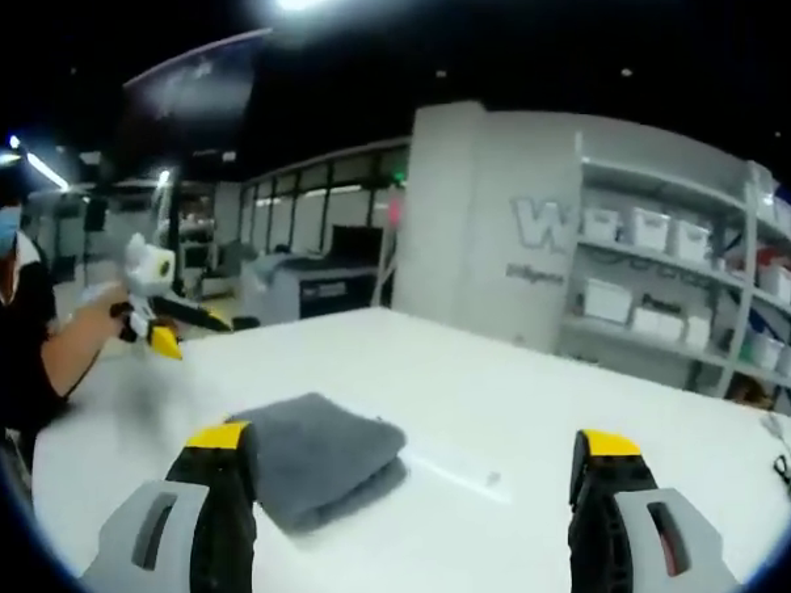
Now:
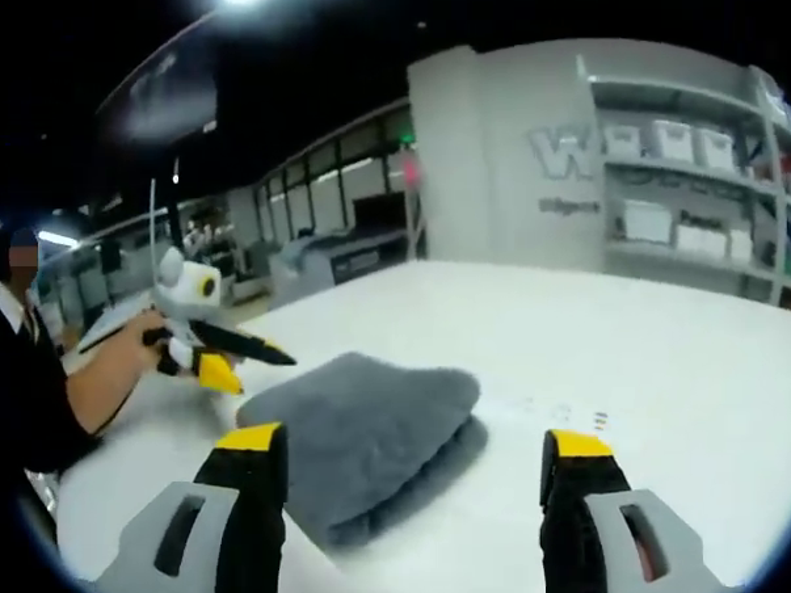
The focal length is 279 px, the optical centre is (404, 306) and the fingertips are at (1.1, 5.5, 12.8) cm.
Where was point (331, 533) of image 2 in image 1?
[293, 517]
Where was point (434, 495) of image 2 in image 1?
[364, 505]
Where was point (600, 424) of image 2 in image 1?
[491, 482]
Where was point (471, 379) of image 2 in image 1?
[400, 432]
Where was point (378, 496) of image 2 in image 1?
[327, 498]
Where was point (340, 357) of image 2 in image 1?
[304, 395]
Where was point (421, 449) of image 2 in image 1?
[358, 472]
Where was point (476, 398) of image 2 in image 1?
[403, 445]
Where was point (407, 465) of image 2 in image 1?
[348, 480]
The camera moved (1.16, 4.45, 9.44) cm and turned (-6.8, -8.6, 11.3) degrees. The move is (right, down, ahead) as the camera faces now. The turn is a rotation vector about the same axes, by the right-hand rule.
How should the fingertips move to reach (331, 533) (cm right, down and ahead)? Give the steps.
In image 1: (293, 517)
Lens distortion: too large to triangulate
Depth ≈ 13.4 cm
Right of the camera ≈ -4.8 cm
Down from the camera ≈ 15.0 cm
Offset = (right, down, depth) − fingertips = (-4.8, 15.0, 13.4) − (1.1, 5.5, 12.8) = (-5.9, 9.5, 0.6) cm
Between the fingers? no
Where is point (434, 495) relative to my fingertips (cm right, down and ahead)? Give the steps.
In image 1: (364, 505)
Lens distortion: too large to triangulate
Depth ≈ 17.4 cm
Right of the camera ≈ 2.3 cm
Down from the camera ≈ 14.2 cm
Offset = (right, down, depth) − fingertips = (2.3, 14.2, 17.4) − (1.1, 5.5, 12.8) = (1.2, 8.7, 4.6) cm
Between the fingers? no
